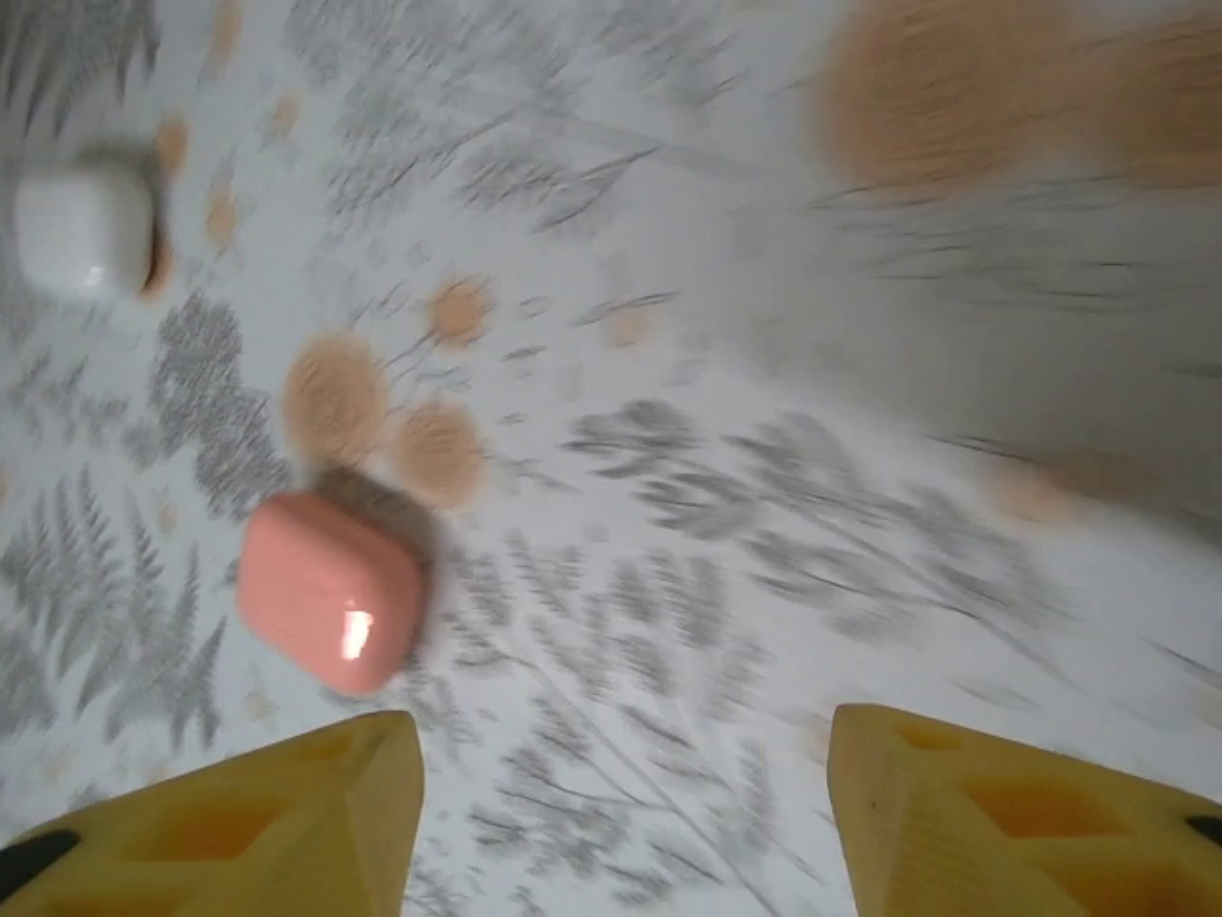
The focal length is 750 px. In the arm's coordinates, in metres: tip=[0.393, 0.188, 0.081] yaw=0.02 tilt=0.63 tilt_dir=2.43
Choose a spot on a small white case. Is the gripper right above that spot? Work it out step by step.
Small white case: pixel (83, 218)
Going straight down, the gripper lands at: (785, 615)
Offset right in the image ≈ -0.223 m
Offset up in the image ≈ 0.112 m
Image right, in the arm's axes = (cos(yaw), sin(yaw)) = (cos(0.02), sin(0.02)) = (1.000, 0.020)
Image up, in the arm's axes = (-sin(yaw), cos(yaw)) = (-0.020, 1.000)
Move = offset right × image right + offset up × image up = -0.223 × (1.000, 0.020) + 0.112 × (-0.020, 1.000) = (-0.225, 0.108) m
New position = tip + move = (0.393, 0.188) + (-0.225, 0.108) = (0.168, 0.296) m
Length of the move = √((-0.225)² + 0.108²) = 0.250 m
Lined up (within 0.02 m)? 0.250 ≥ 0.02, so no
